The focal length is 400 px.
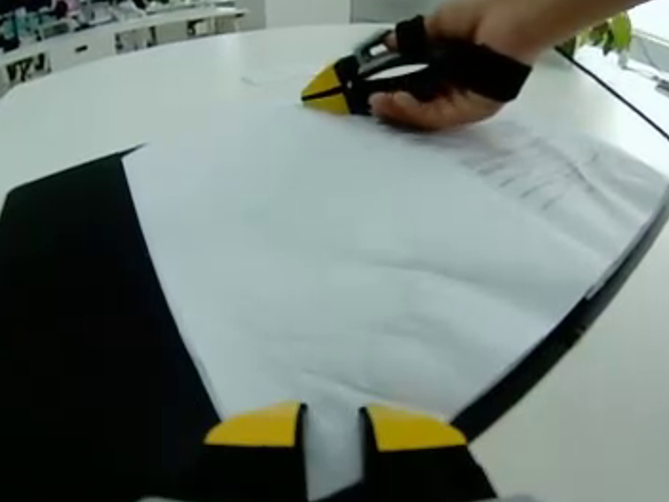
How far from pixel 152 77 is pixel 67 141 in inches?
10.27

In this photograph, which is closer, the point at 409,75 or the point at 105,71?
the point at 409,75

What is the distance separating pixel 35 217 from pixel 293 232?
18.7 centimetres

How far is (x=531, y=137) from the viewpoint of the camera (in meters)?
0.305

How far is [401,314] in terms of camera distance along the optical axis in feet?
0.516

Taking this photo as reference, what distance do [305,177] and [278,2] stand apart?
2758 millimetres

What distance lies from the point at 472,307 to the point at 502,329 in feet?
0.054

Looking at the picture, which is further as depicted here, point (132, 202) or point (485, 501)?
point (132, 202)

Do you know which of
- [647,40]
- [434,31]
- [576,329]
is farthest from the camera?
[647,40]

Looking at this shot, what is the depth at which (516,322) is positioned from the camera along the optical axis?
15.0cm

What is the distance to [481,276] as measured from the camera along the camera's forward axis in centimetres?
17.2

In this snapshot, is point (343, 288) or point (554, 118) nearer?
point (343, 288)

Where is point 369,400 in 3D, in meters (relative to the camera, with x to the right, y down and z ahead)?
(0.012, 0.050, 0.128)

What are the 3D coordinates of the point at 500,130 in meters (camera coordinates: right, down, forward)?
(0.146, -0.104, 0.318)

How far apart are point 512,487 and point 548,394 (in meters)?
0.042

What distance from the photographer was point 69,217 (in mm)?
220

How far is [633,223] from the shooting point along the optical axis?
0.651 feet

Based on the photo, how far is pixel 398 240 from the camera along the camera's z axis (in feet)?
0.640

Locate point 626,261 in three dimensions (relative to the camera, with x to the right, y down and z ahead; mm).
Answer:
(171, 9, 189)

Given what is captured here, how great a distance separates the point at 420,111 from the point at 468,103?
3.7 cm

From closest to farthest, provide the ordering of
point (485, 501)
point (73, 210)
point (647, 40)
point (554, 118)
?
point (485, 501), point (73, 210), point (554, 118), point (647, 40)

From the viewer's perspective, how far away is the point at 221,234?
0.204 m

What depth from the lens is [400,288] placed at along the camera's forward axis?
0.170 m
